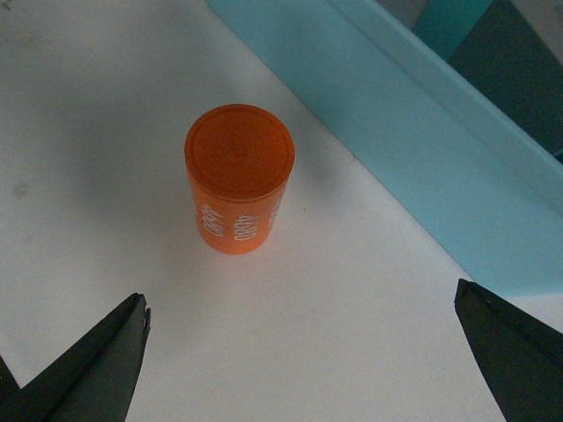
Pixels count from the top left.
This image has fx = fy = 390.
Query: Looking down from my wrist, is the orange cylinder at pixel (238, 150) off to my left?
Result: yes
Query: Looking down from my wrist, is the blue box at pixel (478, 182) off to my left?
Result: no
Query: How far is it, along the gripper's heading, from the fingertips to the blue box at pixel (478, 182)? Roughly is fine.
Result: About 9 centimetres, forward only.
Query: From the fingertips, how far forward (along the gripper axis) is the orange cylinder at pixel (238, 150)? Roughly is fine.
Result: 8 centimetres forward.
